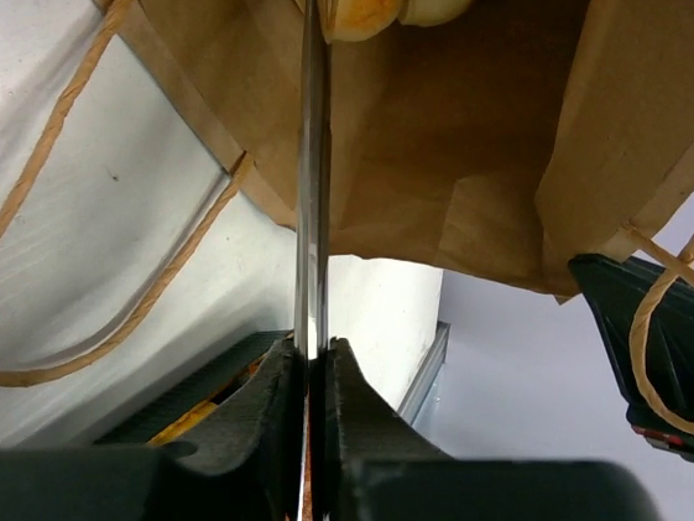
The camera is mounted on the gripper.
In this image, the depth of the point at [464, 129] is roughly 25.9 centimetres.
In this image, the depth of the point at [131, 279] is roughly 16.2 centimetres.
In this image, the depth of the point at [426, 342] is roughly 64.0 centimetres.
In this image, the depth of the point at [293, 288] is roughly 26.9 centimetres.
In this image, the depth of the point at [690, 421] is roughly 19.6 centimetres.
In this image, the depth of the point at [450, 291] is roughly 70.0 centimetres.
